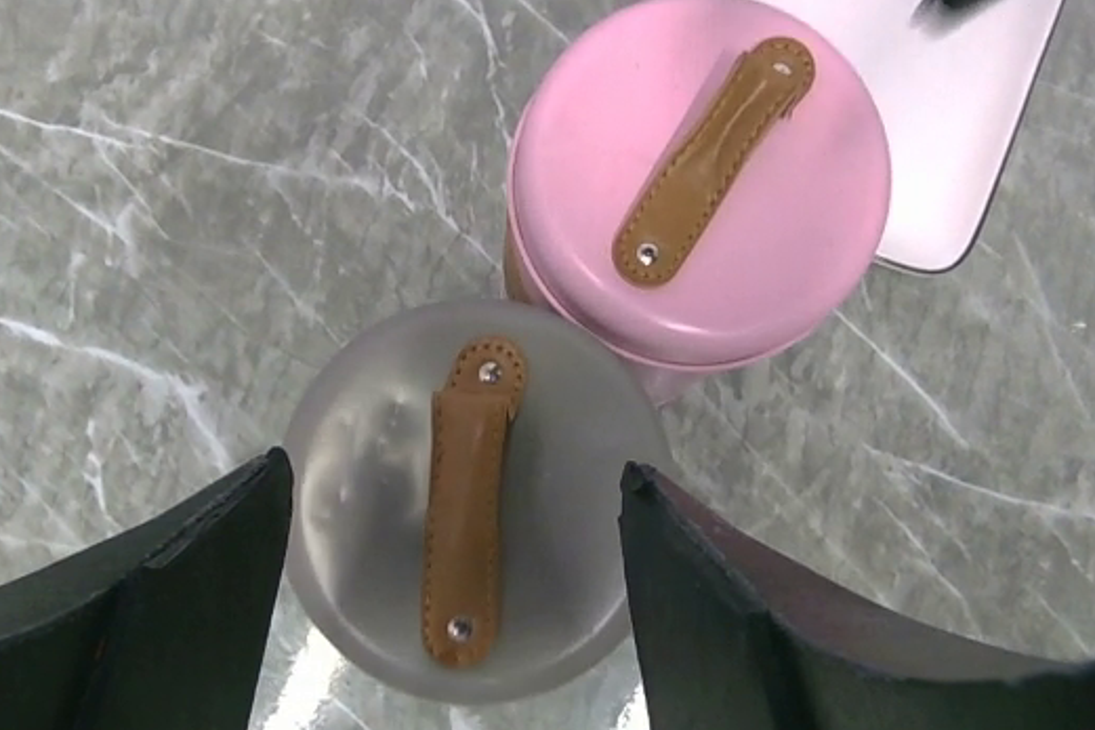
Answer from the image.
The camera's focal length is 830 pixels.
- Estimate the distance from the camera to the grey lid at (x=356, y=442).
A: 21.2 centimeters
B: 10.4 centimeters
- A
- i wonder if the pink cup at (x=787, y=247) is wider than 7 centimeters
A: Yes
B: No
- A
